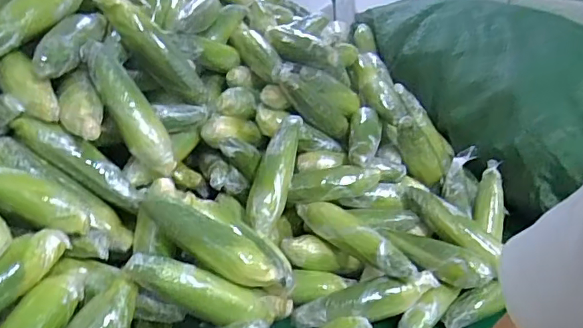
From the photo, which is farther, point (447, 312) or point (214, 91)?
point (214, 91)

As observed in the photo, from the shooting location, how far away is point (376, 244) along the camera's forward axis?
2.847 ft

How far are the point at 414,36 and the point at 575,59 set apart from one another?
0.468 meters

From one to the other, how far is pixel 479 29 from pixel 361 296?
931mm

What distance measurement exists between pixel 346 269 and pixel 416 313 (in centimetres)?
15.4

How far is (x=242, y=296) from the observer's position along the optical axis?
0.699m

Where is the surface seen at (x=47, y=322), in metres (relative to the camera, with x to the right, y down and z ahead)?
(-0.285, 0.186, 0.571)

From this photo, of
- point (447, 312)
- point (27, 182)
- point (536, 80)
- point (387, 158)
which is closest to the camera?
point (27, 182)

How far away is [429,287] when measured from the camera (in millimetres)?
866

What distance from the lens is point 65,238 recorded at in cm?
63.9

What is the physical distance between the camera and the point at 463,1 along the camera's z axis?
5.106 ft

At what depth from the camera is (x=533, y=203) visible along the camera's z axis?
3.750 ft

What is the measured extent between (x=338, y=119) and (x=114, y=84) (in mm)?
501

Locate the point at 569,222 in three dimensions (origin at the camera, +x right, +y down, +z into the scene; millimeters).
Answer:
(148, 31, 271)

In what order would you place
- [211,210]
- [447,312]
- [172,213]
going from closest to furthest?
[172,213]
[211,210]
[447,312]

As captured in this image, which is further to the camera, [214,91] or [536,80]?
[536,80]

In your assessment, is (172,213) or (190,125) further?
(190,125)

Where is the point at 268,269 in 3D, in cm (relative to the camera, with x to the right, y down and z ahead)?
(-3.3, 14.9, 70.1)

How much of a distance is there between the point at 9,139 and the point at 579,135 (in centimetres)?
109.9

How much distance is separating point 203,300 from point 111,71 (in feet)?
1.232

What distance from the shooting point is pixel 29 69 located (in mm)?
742

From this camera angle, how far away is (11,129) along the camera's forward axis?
74.2cm

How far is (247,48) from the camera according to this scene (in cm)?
108.8
